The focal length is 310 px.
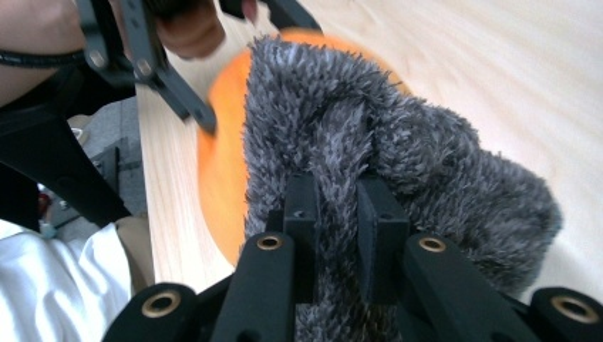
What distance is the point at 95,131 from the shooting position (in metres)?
1.55

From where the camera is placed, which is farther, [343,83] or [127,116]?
[127,116]

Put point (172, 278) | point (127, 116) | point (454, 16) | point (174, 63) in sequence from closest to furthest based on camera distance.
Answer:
1. point (172, 278)
2. point (454, 16)
3. point (174, 63)
4. point (127, 116)

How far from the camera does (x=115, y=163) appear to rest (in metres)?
1.35

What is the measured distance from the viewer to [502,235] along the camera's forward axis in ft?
0.31

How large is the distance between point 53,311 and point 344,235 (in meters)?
0.30

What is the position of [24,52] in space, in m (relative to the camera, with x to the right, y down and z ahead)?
(-0.227, -0.097, 0.252)

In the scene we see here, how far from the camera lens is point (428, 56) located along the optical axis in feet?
0.85

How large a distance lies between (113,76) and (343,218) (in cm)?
14.2

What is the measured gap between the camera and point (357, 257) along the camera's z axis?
0.08 meters

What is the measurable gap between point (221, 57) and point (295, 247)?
0.32 metres

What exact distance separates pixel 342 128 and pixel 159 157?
9.34 inches

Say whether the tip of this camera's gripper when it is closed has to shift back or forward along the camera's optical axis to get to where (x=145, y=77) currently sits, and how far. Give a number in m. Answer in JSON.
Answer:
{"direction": "forward", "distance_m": 0.040}

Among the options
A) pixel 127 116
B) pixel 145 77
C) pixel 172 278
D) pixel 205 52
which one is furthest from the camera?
pixel 127 116

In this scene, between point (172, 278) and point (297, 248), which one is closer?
point (297, 248)

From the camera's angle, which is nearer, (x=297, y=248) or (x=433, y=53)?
(x=297, y=248)

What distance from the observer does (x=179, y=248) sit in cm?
21.5

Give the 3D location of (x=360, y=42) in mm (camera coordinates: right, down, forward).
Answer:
(56, -122, 293)

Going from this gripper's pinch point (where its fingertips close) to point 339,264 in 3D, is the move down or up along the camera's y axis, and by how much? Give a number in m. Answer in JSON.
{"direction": "down", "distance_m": 0.018}

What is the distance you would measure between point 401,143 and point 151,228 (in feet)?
0.69

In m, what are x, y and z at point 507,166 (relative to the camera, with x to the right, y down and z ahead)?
(0.065, -0.001, 0.097)

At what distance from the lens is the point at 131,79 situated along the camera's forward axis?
157 millimetres

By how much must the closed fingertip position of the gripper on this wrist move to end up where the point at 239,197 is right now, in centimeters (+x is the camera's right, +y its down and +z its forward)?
(-3.3, 0.4, 0.9)

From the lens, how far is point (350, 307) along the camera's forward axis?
0.08m

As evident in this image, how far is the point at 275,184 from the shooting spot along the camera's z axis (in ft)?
0.29

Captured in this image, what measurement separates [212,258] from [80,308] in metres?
0.16

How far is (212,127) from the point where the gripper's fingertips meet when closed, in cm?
6.6
